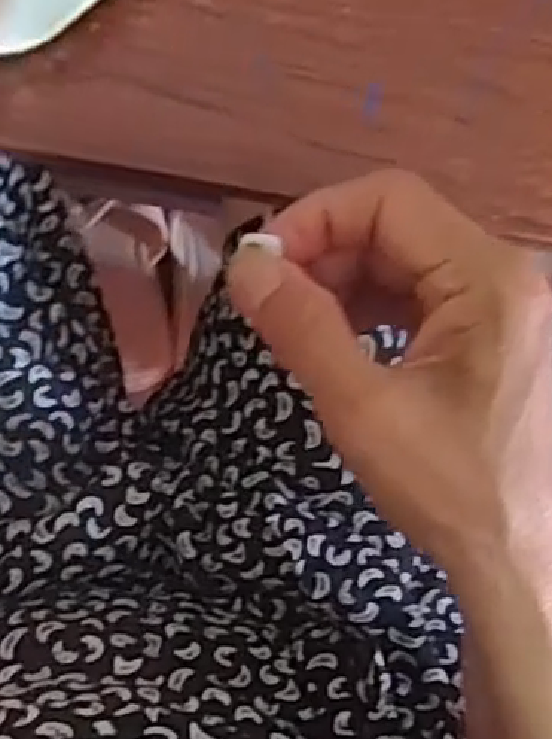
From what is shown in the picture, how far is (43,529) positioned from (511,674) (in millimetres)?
207

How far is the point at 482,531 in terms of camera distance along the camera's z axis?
0.256 meters

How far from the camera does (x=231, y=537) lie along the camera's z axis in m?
0.402

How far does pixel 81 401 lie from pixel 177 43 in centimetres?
17.0

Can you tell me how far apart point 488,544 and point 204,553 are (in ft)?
0.588

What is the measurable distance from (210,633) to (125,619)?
3.7 centimetres

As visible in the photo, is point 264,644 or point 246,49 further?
point 264,644

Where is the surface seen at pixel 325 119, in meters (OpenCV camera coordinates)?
(0.016, -0.085, 0.335)

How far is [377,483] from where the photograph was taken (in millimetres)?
256

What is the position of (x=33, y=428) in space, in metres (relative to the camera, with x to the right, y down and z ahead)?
(-0.111, 0.027, 0.417)

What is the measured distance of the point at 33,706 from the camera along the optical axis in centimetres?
31.5

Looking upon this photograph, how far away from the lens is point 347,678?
37.2 centimetres

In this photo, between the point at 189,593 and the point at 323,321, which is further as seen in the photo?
the point at 189,593

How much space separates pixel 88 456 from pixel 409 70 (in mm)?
221

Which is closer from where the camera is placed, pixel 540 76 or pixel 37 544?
pixel 540 76

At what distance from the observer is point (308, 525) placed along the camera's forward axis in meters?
0.403

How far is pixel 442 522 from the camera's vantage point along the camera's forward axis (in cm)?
25.8

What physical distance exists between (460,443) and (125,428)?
9.72 inches

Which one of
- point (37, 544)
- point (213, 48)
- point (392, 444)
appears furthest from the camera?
point (37, 544)

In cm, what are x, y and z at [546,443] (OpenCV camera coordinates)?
(7.6, 2.1, 26.6)

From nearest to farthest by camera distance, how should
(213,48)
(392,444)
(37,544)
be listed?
(392,444) → (213,48) → (37,544)

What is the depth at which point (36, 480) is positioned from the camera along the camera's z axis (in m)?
0.420

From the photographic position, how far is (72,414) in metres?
0.423
